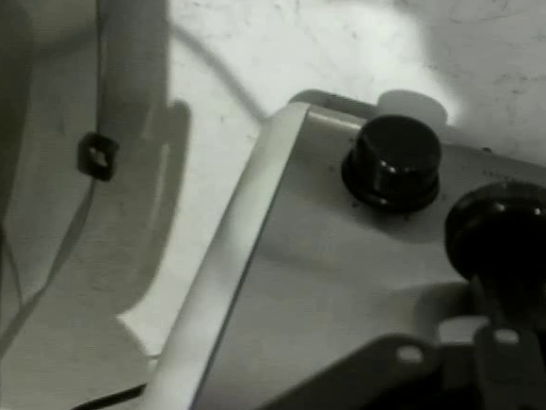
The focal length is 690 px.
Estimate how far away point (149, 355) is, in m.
0.412
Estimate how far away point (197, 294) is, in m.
0.173
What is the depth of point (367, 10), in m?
0.226
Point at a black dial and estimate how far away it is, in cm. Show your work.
Pixel: (391, 165)
Endpoints: (388, 210), (395, 116)
Size in the image = √((395 - 388)² + (210 - 116)²) = 94 px
True size ≈ 2.8 cm
Distance = focal length × true size / size in the image = 690 × 2.8 / 94 = 20.6 cm
